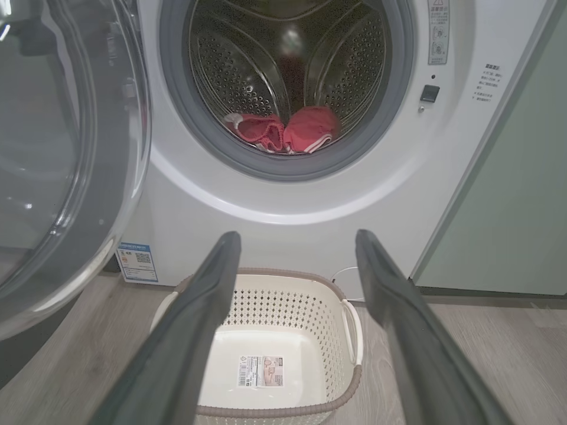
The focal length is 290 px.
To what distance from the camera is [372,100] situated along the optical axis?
1.474ft

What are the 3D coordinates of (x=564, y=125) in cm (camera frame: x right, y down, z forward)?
(45.2, -14.2, 42.3)

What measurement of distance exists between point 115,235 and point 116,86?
14.1 cm

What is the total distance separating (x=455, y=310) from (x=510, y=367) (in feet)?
0.560

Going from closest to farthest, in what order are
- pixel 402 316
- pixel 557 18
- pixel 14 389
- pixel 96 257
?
pixel 402 316 < pixel 96 257 < pixel 557 18 < pixel 14 389

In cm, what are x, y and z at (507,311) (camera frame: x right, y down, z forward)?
(61.6, 27.3, 73.0)

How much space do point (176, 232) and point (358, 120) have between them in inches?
15.40

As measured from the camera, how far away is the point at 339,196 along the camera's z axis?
52.4 centimetres

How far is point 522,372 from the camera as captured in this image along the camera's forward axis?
585 mm

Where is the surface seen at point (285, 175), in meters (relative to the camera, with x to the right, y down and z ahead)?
(0.005, -0.065, 0.510)

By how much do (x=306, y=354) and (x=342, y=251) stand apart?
0.227 meters

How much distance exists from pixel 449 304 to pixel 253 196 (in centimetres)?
60.8

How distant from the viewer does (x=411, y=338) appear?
0.064 metres

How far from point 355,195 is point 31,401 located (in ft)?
2.186

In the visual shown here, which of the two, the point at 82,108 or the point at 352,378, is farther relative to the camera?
the point at 352,378

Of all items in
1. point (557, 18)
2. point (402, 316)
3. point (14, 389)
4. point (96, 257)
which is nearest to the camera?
point (402, 316)

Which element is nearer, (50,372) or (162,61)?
(162,61)

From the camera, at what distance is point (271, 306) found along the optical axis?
1.980 feet

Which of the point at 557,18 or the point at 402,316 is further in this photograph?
the point at 557,18

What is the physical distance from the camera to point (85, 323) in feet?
2.033

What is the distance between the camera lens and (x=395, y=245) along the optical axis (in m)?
0.565

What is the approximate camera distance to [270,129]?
1.846 feet

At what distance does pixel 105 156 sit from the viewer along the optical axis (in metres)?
0.312
